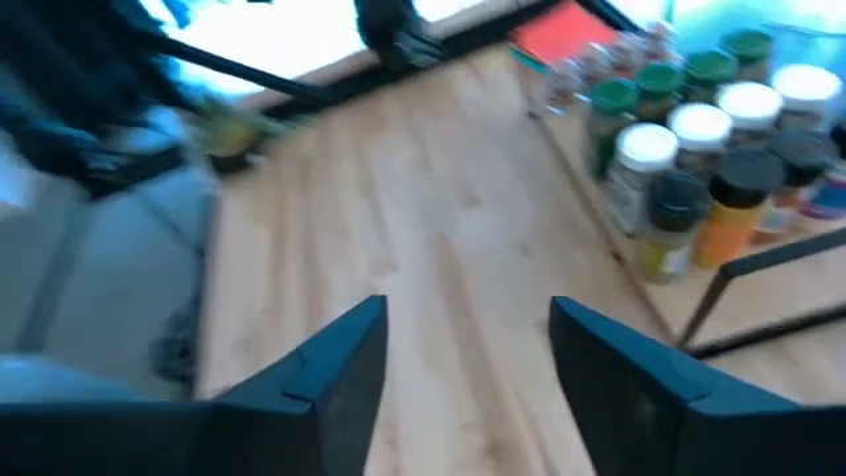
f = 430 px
What's the horizontal offset of the taller green-lidded jar at (x=615, y=91) from the tool tip in this view?
A) left 16.6 cm B) right 16.6 cm
=> B
In the tool frame, what's the up-or-down component of the offset to the taller green-lidded jar at (x=615, y=91) from the tool axis?
A) up 4.5 cm B) down 4.5 cm
=> A
Moving forward 81 cm along where it's aimed, does the hand stay short of the taller green-lidded jar at (x=615, y=91)?
A) Yes B) No
=> B
